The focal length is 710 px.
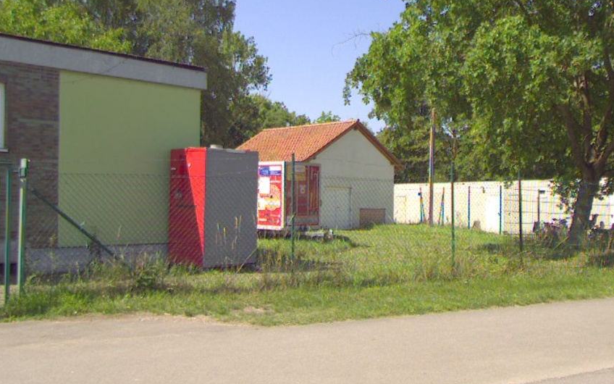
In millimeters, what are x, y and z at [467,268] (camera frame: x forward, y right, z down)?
(12034, 2678, 1229)

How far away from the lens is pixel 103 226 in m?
13.4

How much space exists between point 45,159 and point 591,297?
9264 millimetres

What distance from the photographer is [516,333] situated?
25.3ft

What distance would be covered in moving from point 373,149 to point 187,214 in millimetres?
23948

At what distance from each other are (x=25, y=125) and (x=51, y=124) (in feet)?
1.50

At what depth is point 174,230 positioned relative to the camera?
45.6 feet

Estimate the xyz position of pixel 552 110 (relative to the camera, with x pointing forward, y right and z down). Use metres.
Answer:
(20.30, 6.91, -2.22)

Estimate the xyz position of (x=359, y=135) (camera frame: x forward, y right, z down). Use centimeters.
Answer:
(3605, 263, -274)

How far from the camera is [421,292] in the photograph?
33.7ft

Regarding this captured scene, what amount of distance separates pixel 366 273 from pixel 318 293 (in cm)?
144

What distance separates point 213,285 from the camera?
33.0ft

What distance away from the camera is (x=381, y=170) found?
3719cm

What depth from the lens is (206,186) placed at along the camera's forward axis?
13.4 metres

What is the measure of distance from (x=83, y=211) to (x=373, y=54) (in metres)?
9.20

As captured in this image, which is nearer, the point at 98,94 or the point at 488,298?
the point at 488,298

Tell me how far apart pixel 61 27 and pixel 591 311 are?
31066 millimetres

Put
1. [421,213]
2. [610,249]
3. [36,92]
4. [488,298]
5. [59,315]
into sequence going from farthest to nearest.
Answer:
[421,213] → [610,249] → [36,92] → [488,298] → [59,315]

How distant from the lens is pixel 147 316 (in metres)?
8.21

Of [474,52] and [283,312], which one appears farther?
[474,52]

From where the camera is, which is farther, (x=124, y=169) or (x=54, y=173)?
(x=124, y=169)

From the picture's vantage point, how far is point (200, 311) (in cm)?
874

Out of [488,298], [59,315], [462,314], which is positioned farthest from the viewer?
[488,298]
